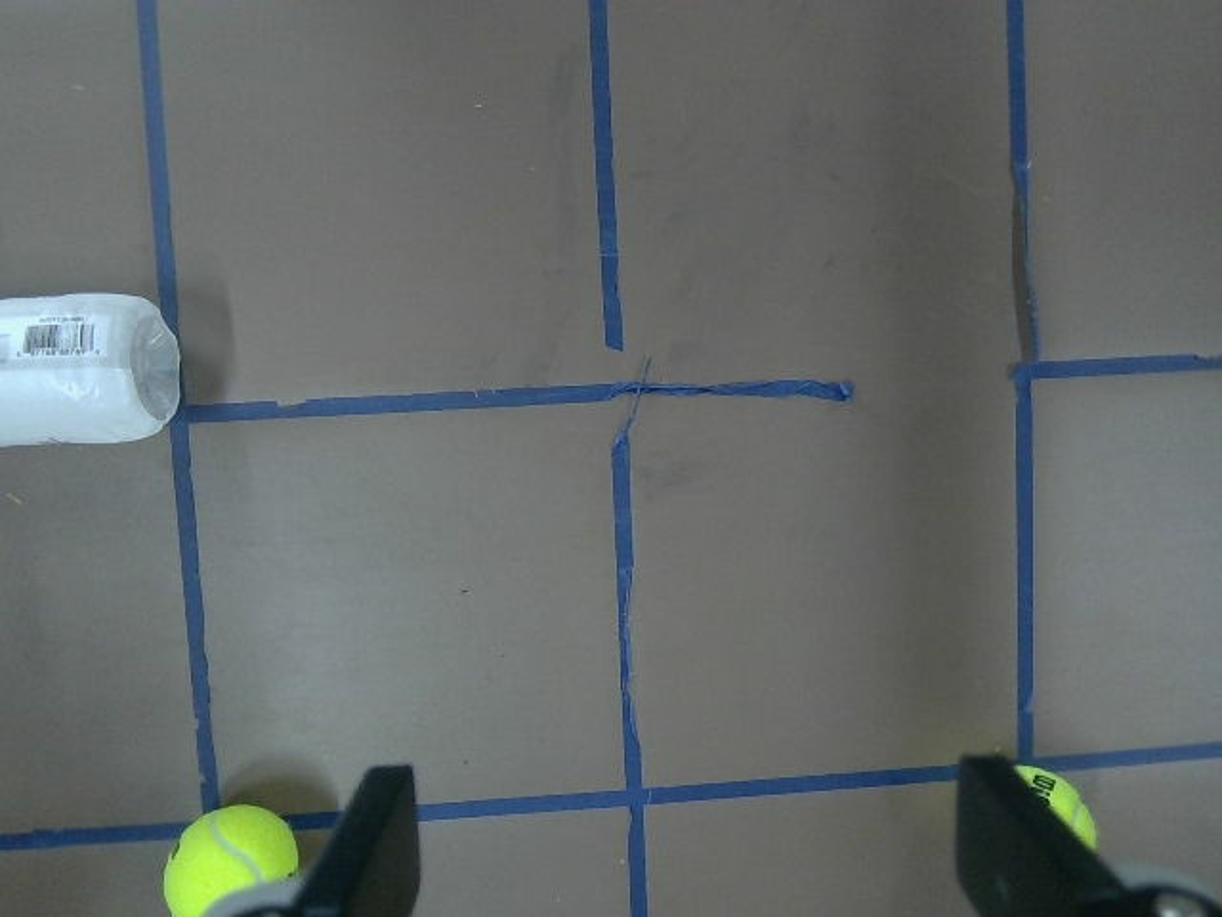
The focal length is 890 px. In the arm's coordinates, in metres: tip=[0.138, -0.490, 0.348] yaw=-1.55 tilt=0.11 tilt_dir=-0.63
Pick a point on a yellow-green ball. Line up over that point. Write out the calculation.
Yellow-green ball: at (235, 849)
Where the gripper would land: (602, 552)
Gap right in the picture ≈ -0.196 m
Gap up in the picture ≈ -0.143 m
Picture right, in the arm's axes = (cos(yaw), sin(yaw)) = (cos(-1.55), sin(-1.55)) = (0.021, -1.000)
Picture up, in the arm's axes = (-sin(yaw), cos(yaw)) = (1.000, 0.021)
Move = gap right · picture right + gap up · picture up = -0.196 · (0.021, -1.000) + (-0.143) · (1.000, 0.021) = (-0.147, 0.193) m
Goal = tip + move = (0.138, -0.490) + (-0.147, 0.193) = (-0.009, -0.297) m
Length of the move = √((-0.147)² + 0.193²) = 0.243 m
Lined up before moving (within 0.02 m)? 0.243 ≥ 0.02, so no
